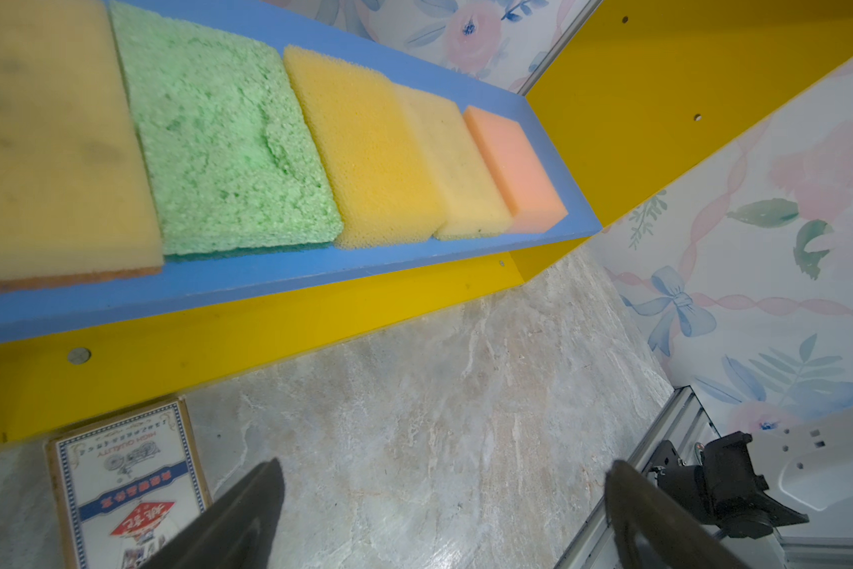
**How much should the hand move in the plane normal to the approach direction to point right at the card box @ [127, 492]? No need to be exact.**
17 centimetres left, then 9 centimetres down

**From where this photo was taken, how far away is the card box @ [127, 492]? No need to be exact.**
Roughly 18 centimetres

